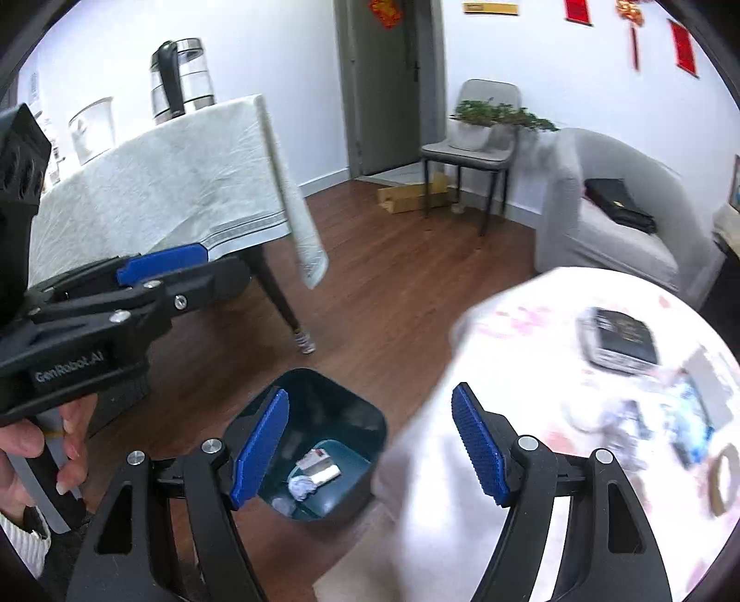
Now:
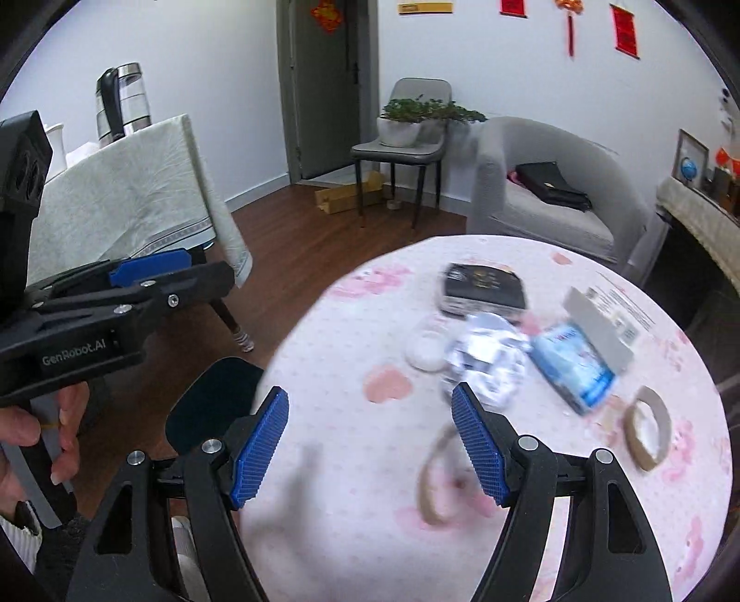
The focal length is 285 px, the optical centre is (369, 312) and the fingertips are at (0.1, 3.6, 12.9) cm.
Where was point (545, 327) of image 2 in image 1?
[669, 383]
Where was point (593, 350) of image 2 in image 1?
[702, 408]
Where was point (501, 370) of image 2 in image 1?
[659, 438]
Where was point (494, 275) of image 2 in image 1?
[633, 325]
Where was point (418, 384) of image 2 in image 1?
[578, 444]
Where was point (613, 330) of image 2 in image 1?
[723, 394]
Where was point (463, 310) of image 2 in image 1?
[609, 363]
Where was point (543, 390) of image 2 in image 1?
[665, 446]
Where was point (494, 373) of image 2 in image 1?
[652, 438]
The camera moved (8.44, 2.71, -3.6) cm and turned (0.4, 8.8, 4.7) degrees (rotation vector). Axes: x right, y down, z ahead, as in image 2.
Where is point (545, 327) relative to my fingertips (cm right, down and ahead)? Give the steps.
Match in image 1: (669, 383)
Lens distortion: too large to triangulate
Depth ≈ 21.3 cm
Right of the camera ≈ 15.3 cm
Down from the camera ≈ 1.4 cm
Offset = (right, down, depth) - fingertips = (15.3, 1.4, 21.3) - (0.1, 3.6, 12.9) = (15.2, -2.2, 8.4) cm
Between the fingers? no
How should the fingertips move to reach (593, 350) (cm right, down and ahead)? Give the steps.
Match in image 1: (702, 408)
Lens distortion: too large to triangulate
Depth ≈ 16.5 cm
Right of the camera ≈ 17.0 cm
Down from the camera ≈ 2.9 cm
Offset = (right, down, depth) - fingertips = (17.0, 2.9, 16.5) - (0.1, 3.6, 12.9) = (16.9, -0.7, 3.6) cm
Between the fingers? no
